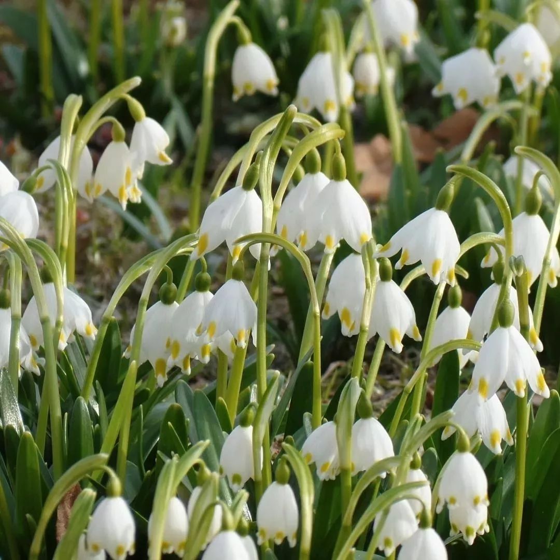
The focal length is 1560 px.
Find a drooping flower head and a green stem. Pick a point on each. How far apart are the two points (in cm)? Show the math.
Drooping flower head: at (428, 240), depth: about 51.2 cm
Green stem: at (320, 294), depth: about 55.0 cm
Difference across the image: about 3.9 cm
Depth difference = 55.0 - 51.2 = 3.8 cm
Total distance = sqrt(difference across the image^2 + depth difference^2) = sqrt(3.9^2 + 3.8^2) = 5.4 cm
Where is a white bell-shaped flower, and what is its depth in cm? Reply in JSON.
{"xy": [157, 334], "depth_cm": 54.6}
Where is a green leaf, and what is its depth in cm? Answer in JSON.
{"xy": [445, 400], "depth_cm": 57.8}
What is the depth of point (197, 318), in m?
0.53
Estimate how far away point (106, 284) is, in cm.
84.1
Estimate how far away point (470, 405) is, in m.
0.51
